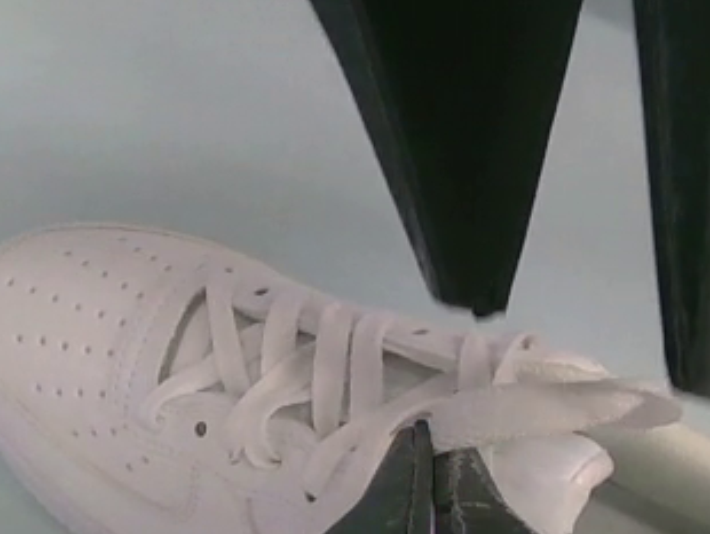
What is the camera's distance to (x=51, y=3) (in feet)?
1.253

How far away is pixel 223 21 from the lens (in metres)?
0.378

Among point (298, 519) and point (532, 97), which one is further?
point (298, 519)

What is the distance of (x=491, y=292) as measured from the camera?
0.453 ft

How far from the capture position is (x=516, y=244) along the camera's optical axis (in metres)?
0.139

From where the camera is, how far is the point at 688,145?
87 millimetres

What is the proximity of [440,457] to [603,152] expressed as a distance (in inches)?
9.77

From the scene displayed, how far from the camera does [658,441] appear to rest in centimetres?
21.5

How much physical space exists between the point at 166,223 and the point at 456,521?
25.5 cm

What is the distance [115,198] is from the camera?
0.344 meters

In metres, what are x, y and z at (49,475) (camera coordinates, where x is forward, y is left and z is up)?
(0.265, 0.089, -0.061)

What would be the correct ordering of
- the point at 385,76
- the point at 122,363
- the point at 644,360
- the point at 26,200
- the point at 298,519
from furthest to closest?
the point at 26,200 > the point at 644,360 > the point at 122,363 > the point at 298,519 > the point at 385,76

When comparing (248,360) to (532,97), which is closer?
(532,97)

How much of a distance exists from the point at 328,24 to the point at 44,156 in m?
0.259

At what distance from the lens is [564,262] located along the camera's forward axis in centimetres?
33.1

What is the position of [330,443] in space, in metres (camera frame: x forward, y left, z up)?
(0.209, 0.005, -0.042)

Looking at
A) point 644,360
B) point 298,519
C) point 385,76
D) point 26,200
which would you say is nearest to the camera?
point 385,76

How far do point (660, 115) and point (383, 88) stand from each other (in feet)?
0.132

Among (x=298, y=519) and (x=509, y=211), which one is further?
(x=298, y=519)

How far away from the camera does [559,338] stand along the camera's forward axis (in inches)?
12.52

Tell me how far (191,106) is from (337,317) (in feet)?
0.543

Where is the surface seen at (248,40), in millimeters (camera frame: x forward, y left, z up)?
(374, 42, 90)

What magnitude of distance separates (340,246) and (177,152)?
0.240 feet
